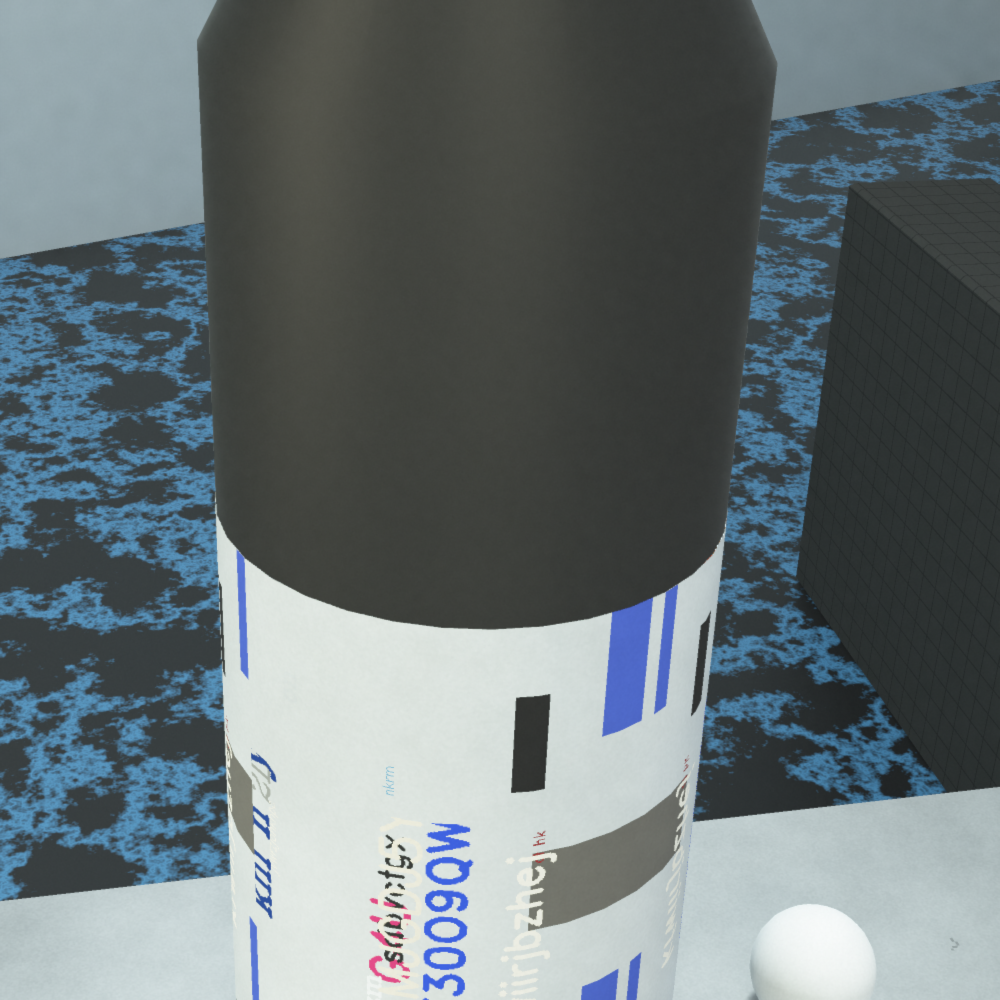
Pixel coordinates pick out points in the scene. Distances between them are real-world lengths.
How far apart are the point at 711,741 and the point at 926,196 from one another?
23.99 inches

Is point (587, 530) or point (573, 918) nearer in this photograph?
point (587, 530)

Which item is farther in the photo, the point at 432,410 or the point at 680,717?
the point at 680,717

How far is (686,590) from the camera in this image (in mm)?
292

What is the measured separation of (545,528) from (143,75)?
2851mm

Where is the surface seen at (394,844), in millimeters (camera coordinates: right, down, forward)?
(-17, 56, 297)

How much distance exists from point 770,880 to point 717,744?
1.413 meters

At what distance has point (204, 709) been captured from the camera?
187.8 cm

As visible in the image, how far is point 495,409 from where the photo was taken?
0.258 m

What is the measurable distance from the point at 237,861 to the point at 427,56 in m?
0.159

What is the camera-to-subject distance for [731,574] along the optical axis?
216.1cm

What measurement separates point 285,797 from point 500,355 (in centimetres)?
9.4

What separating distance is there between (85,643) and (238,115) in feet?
5.857

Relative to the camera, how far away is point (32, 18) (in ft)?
9.261

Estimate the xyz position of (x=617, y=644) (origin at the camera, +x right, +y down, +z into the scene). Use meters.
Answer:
(0.018, 0.023, 0.284)

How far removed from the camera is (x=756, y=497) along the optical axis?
2335 millimetres

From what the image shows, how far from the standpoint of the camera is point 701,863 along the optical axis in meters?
0.468

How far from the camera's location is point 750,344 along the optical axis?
2.770 meters

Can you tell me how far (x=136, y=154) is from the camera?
3020 mm

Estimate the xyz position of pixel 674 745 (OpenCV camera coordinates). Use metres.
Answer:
(0.030, 0.042, 0.308)
